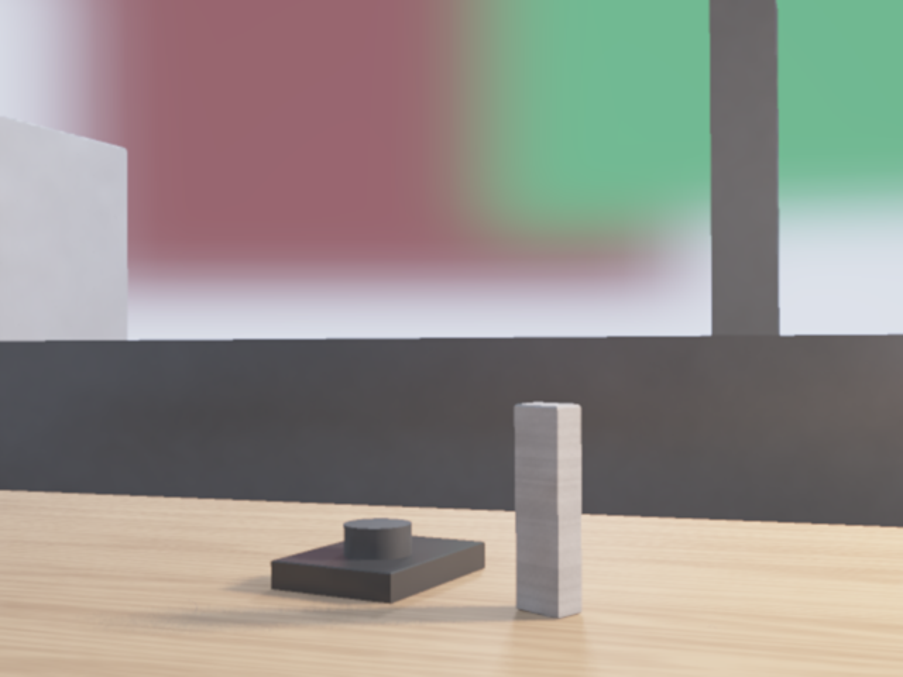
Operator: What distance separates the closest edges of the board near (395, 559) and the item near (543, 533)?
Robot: 0.045m.
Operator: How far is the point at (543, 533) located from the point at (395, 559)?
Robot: 0.075m.
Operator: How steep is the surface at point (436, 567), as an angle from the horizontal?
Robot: 89°.
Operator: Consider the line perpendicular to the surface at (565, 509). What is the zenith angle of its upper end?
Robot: 90°.
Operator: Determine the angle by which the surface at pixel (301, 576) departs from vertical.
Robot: 0°.
